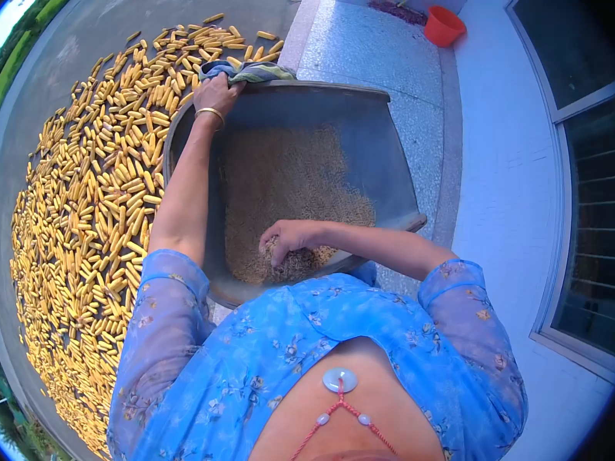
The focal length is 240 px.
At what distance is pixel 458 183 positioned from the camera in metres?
1.449

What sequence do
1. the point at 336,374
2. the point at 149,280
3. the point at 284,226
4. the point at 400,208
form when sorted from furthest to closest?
the point at 400,208 → the point at 284,226 → the point at 149,280 → the point at 336,374

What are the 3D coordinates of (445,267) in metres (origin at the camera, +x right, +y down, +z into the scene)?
(0.187, 0.050, 0.279)

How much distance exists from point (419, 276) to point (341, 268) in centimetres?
14.3

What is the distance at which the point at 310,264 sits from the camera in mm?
458

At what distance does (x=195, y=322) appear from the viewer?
0.692 feet

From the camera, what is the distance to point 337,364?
184 millimetres

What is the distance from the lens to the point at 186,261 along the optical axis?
0.246 metres

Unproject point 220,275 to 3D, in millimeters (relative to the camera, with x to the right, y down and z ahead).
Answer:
(-188, 99, 482)

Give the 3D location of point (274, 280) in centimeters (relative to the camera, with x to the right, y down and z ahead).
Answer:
(-6.9, 10.5, 49.1)

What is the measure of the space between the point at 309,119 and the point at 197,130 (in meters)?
0.306

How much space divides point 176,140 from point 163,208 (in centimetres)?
19.7

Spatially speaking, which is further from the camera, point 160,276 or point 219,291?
point 219,291

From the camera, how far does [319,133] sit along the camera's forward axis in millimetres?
544

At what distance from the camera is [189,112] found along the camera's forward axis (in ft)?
1.250

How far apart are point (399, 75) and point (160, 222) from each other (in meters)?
1.904

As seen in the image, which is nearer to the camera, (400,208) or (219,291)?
(219,291)

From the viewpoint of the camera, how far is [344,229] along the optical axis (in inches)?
15.48

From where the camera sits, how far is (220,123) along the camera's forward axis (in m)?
0.361

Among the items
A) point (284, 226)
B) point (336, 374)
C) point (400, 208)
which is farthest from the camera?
point (400, 208)

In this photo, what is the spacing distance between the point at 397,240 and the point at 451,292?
0.488 ft

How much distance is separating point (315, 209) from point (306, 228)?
5.83 inches
